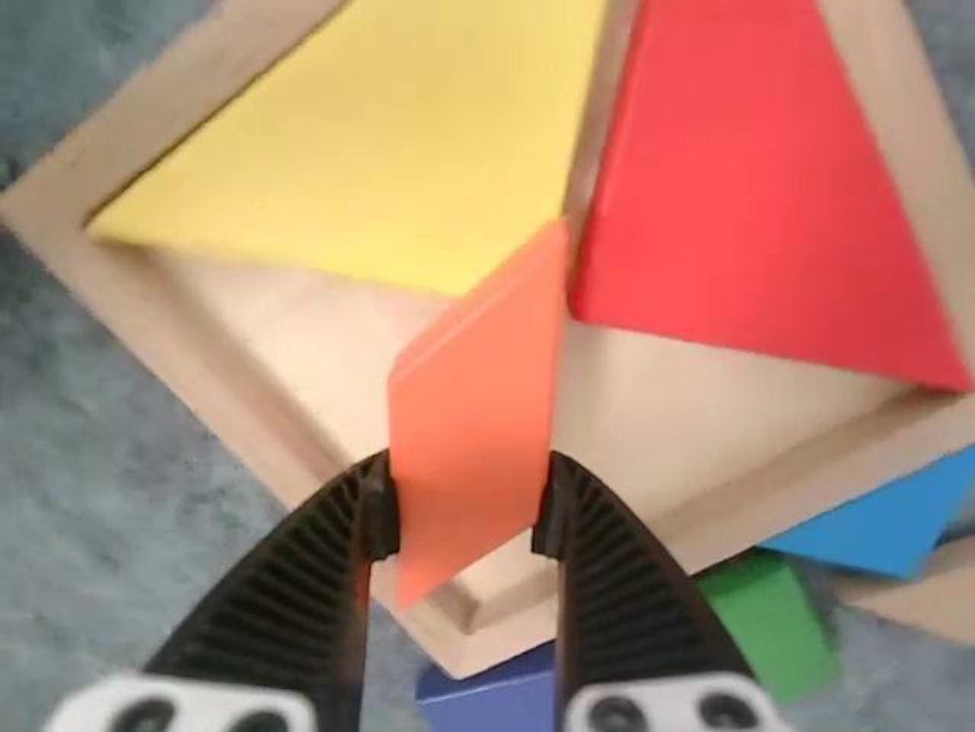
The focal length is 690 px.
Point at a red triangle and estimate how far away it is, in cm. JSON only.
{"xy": [748, 199], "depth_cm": 10.1}
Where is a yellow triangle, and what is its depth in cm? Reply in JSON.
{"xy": [381, 136], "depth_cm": 9.8}
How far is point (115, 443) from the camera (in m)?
0.13
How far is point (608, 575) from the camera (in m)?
0.09
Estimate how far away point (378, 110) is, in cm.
9.6
